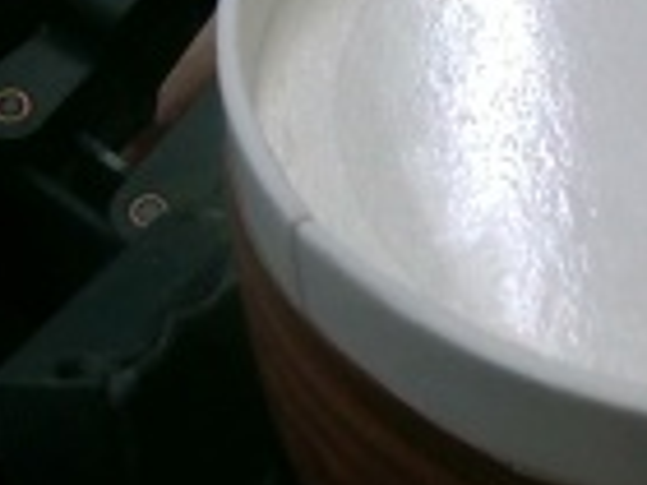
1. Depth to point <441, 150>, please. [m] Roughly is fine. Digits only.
0.06
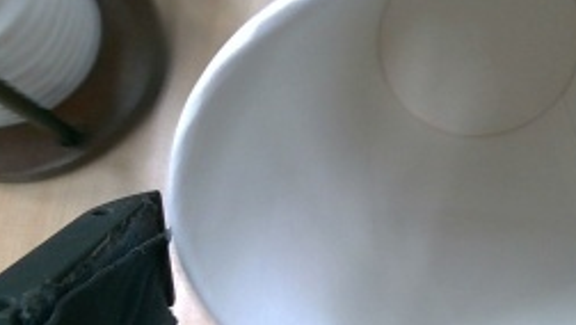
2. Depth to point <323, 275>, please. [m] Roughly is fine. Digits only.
0.09
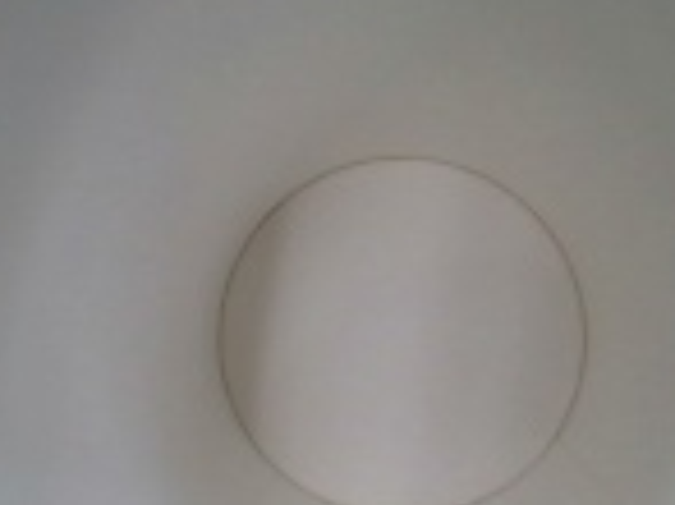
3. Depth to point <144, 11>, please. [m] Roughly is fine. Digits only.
0.08
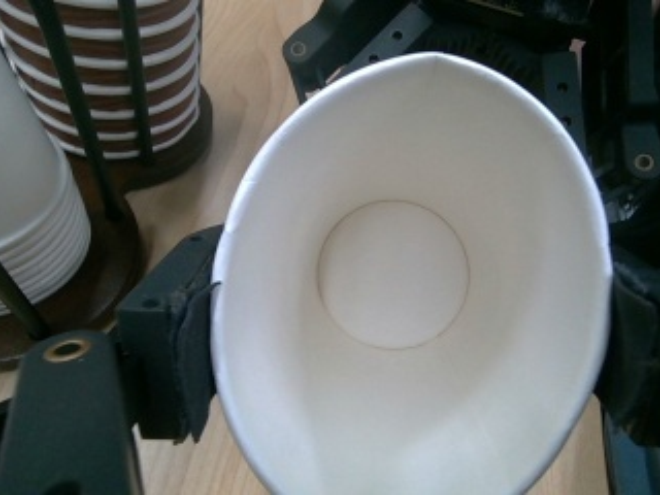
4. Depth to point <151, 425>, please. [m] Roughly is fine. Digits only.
0.07
